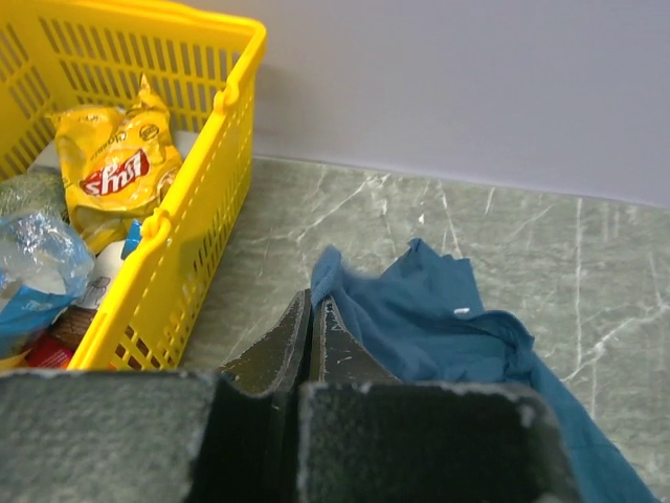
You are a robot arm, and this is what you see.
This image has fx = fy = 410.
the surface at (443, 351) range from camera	0.48 m
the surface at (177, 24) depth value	0.46 m
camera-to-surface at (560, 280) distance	0.59 m
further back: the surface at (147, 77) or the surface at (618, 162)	the surface at (618, 162)
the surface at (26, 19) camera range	0.48 m
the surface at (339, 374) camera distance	0.08 m
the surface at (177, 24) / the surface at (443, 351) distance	0.49 m
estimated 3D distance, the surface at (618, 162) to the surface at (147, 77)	0.70 m
